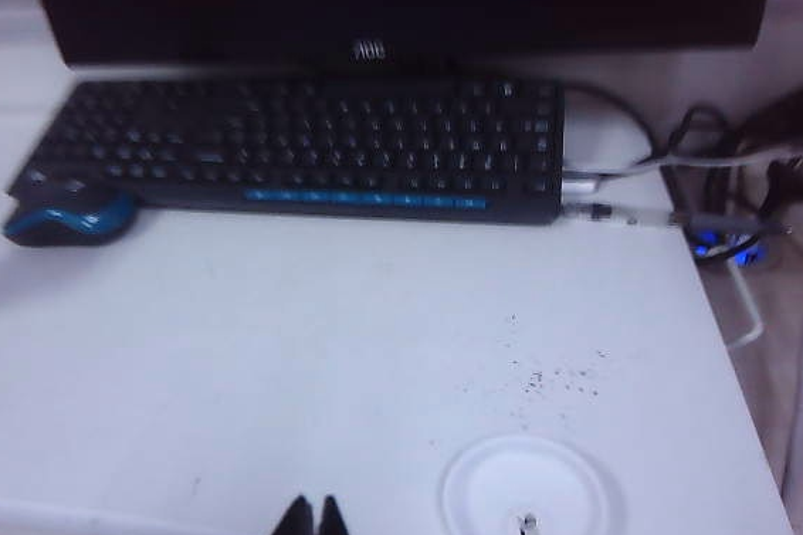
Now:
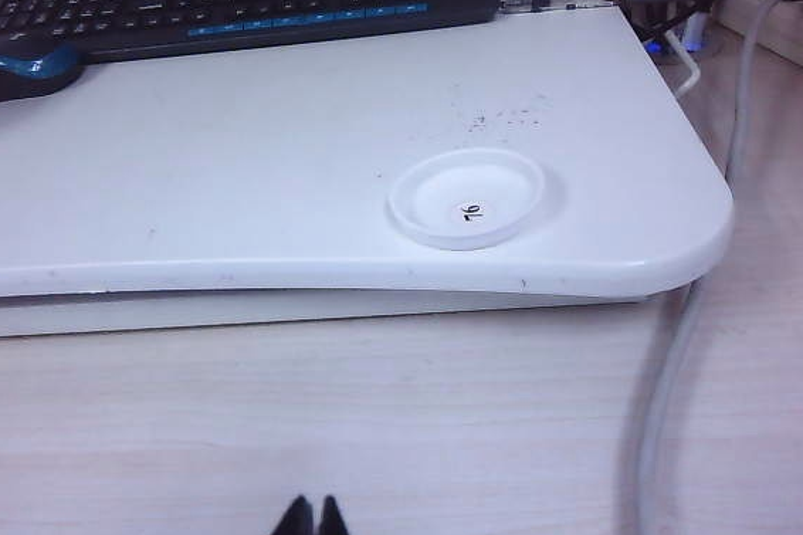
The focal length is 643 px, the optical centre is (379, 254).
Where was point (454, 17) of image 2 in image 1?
[513, 218]
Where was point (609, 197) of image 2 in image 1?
[672, 532]
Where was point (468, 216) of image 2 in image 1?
[525, 532]
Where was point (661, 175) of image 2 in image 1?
[727, 507]
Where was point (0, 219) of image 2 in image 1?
[42, 431]
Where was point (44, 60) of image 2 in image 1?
[100, 216]
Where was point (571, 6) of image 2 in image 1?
[633, 221]
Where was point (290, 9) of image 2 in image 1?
[348, 184]
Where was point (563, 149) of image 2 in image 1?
[624, 443]
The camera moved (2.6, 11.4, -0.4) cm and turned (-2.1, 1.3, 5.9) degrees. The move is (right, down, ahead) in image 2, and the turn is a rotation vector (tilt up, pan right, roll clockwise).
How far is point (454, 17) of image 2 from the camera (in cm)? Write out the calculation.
Same point in image 1: (513, 218)
Lens distortion: small
Without the rotation = (513, 218) rotated by (2.1, -1.3, -5.9) degrees = (493, 182)
Disparity in y = 182 - 17 = 165 px
Pixels from centre = 182 - 254 = -72 px
Depth = (focal length * move down - pixels from centre * move ahead) / disparity = (643 * 11.4 - (-72) * (-0.4)) / 165 = (7330.2 - 28.8) / 165 = 7301.4 / 165 = 44.3 cm
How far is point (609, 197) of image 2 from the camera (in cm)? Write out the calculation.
Same point in image 1: (672, 532)
Lens distortion: small
Without the rotation = (672, 532) rotated by (2.1, -1.3, -5.9) degrees = (676, 472)
Disparity in y = 472 - 197 = 275 px
Pixels from centre = 472 - 254 = 218 px
Depth = (focal length * move down - pixels from centre * move ahead) / disparity = (643 * 11.4 - 218 * (-0.4)) / 275 = (7330.2 - (-87.2)) / 275 = 7417.4 / 275 = 27.0 cm
